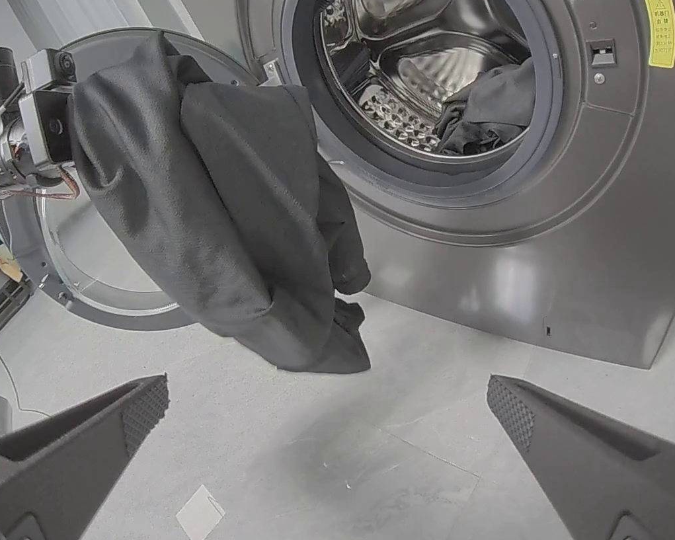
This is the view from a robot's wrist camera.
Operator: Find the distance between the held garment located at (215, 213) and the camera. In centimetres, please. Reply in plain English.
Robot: From the lens, the held garment located at (215, 213) is about 19.8 cm away.
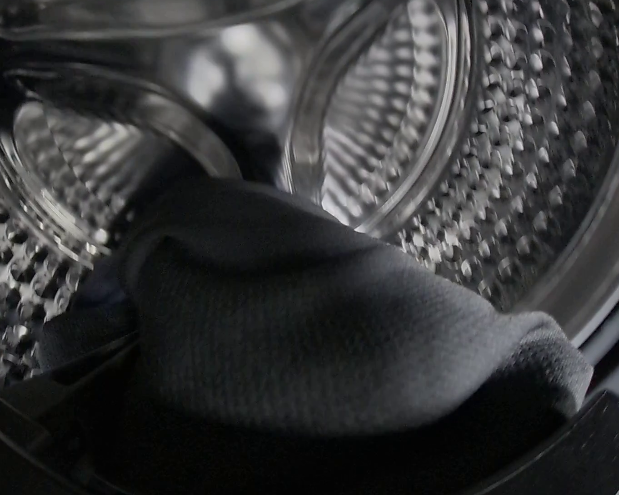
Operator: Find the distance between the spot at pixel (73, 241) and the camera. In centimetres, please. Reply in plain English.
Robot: From the lens, the spot at pixel (73, 241) is about 17.8 cm away.
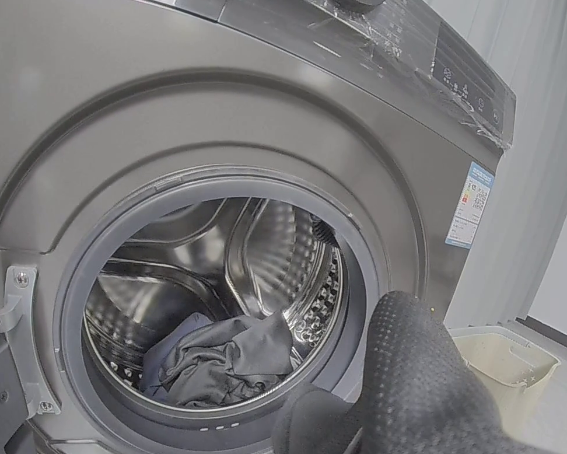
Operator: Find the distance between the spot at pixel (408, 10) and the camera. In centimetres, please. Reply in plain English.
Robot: From the lens, the spot at pixel (408, 10) is about 23.9 cm away.
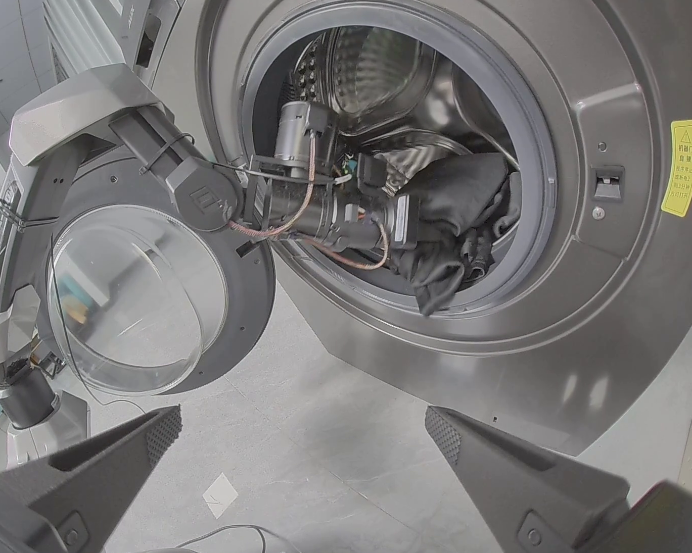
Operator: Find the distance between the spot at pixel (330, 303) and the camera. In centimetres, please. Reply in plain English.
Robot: From the lens, the spot at pixel (330, 303) is about 45.4 cm away.
